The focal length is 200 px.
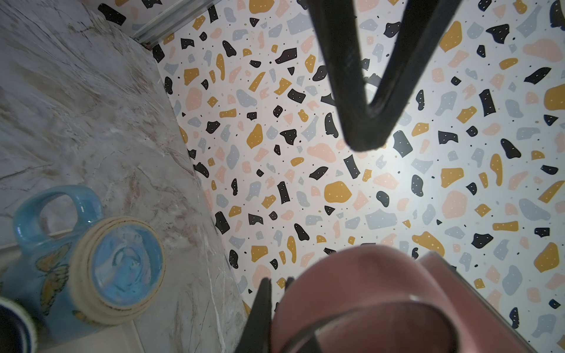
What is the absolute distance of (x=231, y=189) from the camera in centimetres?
55.4

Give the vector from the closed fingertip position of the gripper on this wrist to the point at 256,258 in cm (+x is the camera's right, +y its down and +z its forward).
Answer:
(-5.7, 16.5, 45.1)

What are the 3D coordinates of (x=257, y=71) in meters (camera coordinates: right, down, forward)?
(-0.054, -0.258, 0.529)

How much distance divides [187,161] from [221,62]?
26.9 cm

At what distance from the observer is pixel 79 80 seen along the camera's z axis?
323 mm

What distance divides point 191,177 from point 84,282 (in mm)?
381

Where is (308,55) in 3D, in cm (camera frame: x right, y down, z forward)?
(7.7, -28.4, 50.4)

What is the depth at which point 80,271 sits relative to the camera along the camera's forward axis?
0.14m

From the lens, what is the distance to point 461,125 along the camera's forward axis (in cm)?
45.7

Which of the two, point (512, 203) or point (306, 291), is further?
point (512, 203)

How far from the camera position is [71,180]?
260mm

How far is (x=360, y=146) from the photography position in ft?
0.23

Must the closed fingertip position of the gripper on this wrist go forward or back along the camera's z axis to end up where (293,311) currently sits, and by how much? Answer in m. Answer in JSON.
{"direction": "back", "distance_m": 0.038}

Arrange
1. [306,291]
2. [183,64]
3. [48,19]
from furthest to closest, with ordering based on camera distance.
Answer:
1. [183,64]
2. [48,19]
3. [306,291]

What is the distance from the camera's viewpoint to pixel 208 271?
1.439 ft

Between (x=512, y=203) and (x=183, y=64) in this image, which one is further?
(x=183, y=64)

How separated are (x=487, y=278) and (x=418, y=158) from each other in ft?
0.97

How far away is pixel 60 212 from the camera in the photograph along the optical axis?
0.24m

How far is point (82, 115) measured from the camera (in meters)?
0.31

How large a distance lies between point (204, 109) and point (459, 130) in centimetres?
64.1

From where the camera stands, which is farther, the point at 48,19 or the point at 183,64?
the point at 183,64

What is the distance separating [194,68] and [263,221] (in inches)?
17.54

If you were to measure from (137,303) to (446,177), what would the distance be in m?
0.60

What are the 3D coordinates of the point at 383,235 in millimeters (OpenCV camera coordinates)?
(261, 140, 489)

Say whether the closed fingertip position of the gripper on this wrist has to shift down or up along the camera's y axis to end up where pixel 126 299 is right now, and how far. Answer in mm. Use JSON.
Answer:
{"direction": "down", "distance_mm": 44}

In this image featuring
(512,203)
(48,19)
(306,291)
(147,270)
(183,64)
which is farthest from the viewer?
(183,64)

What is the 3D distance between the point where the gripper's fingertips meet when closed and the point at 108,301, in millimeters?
143
